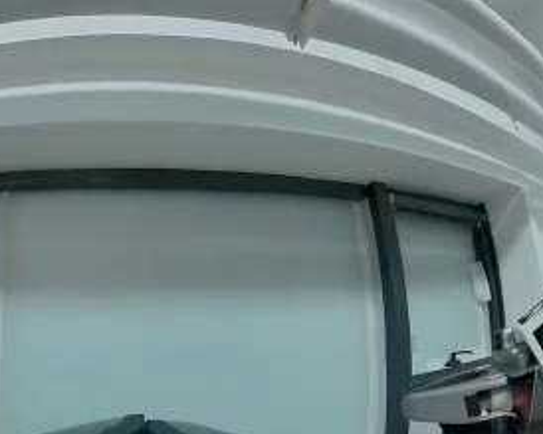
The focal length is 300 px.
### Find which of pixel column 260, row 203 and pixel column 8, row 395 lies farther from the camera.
pixel column 260, row 203

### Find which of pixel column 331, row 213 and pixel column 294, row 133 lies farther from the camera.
pixel column 331, row 213

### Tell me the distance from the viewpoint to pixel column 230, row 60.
~1008 mm

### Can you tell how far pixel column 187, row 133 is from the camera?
~954 mm

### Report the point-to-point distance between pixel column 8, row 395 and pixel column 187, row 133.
~1130 mm

